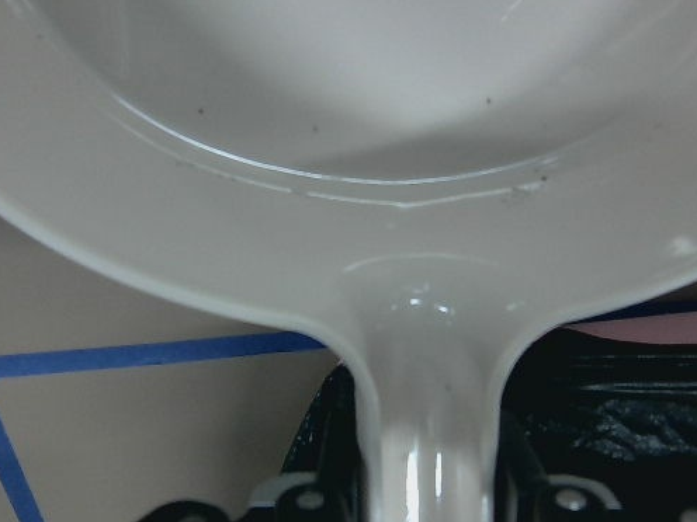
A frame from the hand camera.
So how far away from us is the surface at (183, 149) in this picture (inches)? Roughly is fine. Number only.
7
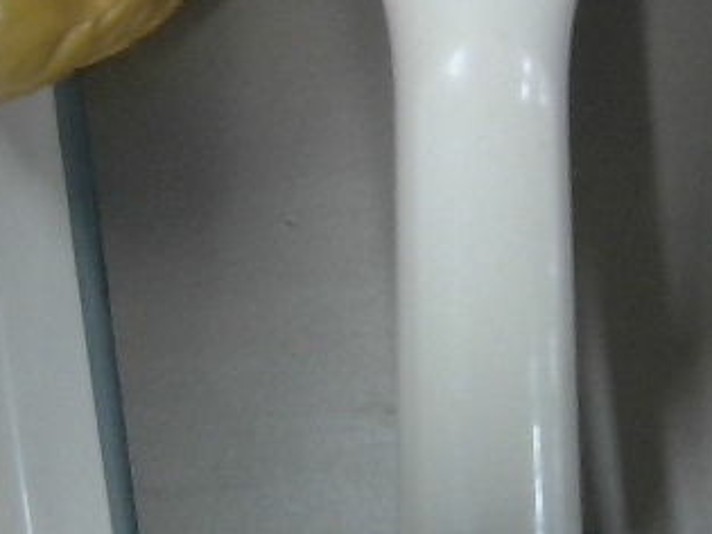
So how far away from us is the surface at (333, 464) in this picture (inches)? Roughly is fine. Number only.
8
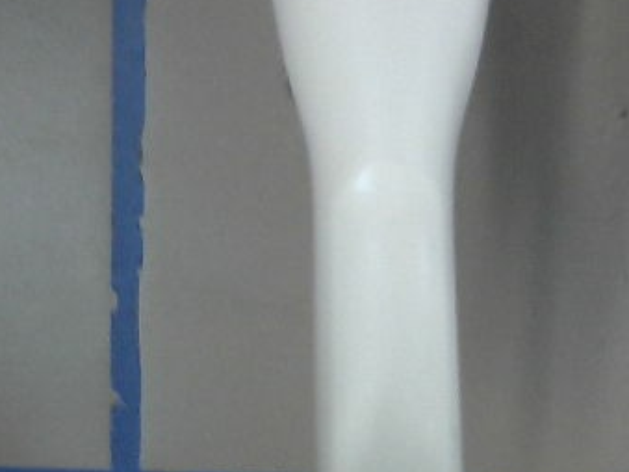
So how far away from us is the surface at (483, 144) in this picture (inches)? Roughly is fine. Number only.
11
